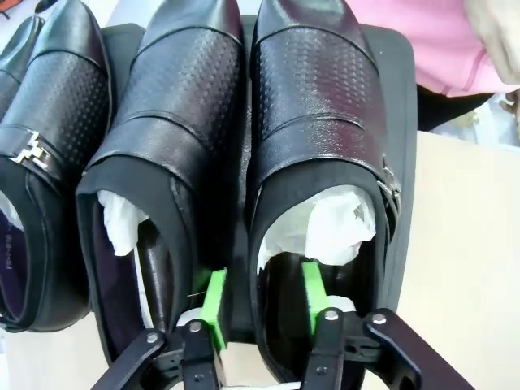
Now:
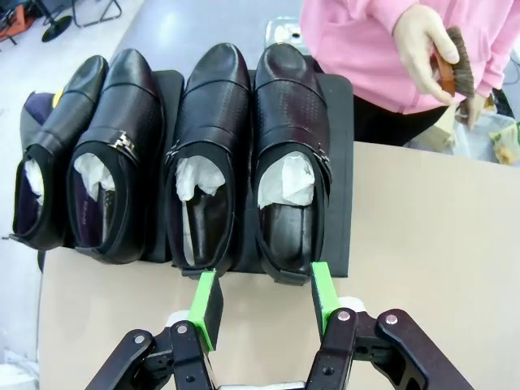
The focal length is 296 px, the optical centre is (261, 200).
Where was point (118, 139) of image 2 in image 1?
[25, 147]
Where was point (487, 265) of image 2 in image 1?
out of view
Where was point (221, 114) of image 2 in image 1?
[183, 90]
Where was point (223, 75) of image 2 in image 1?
[196, 18]
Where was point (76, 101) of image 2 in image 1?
[2, 86]
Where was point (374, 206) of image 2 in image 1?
[426, 222]
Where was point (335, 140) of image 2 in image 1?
[389, 131]
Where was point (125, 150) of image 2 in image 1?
[34, 165]
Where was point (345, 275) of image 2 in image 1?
hidden
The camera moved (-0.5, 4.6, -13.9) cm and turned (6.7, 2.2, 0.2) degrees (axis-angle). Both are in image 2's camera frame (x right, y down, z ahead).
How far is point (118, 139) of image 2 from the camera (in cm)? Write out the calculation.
Match in image 1: (25, 147)
Lens distortion: too large to triangulate
Depth by eye ≈ 27.6 cm
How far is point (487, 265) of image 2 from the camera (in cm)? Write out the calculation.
Match in image 1: out of view, so can't triangulate
Depth by eye ≈ 38.2 cm
